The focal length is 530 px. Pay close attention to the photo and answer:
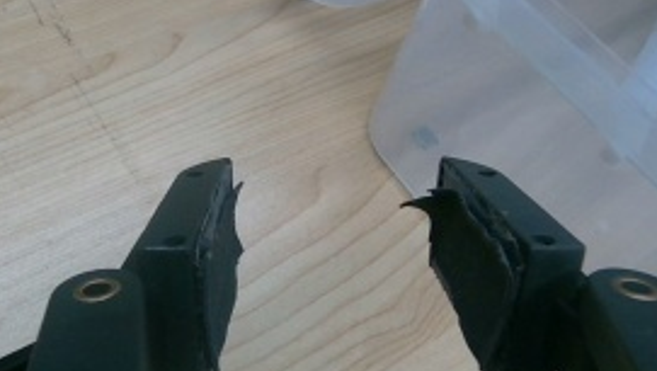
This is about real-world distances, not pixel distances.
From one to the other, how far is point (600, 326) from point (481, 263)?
0.024m

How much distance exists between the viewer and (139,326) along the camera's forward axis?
65 millimetres

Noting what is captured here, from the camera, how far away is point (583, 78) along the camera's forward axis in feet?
0.481

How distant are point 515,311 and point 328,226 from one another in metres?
0.139

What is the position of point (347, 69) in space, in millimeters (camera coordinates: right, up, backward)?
(9, 58, -268)

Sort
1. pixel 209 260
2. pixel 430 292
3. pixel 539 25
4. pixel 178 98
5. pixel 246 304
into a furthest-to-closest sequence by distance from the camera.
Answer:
pixel 178 98 → pixel 430 292 → pixel 246 304 → pixel 539 25 → pixel 209 260

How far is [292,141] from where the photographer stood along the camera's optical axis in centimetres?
23.6

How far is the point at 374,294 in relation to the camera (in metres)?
0.206

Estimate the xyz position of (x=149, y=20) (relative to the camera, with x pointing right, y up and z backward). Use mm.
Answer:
(-87, 80, -253)

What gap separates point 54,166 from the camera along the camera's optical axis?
201mm

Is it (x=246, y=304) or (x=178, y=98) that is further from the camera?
(x=178, y=98)

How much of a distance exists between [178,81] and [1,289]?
0.377ft

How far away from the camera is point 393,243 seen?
0.220m

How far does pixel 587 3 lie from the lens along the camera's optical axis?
1.152 ft

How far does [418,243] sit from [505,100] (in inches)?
2.84

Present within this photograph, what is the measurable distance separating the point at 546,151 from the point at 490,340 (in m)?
0.103

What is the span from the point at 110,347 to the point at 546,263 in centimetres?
6.1

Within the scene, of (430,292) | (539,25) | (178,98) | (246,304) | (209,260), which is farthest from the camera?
(178,98)

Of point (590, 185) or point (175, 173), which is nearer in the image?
point (590, 185)

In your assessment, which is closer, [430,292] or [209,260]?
[209,260]

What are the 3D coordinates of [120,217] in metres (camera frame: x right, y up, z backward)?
(-0.080, -0.012, -0.197)

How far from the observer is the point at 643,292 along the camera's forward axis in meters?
0.073

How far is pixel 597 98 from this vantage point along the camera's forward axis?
145 mm
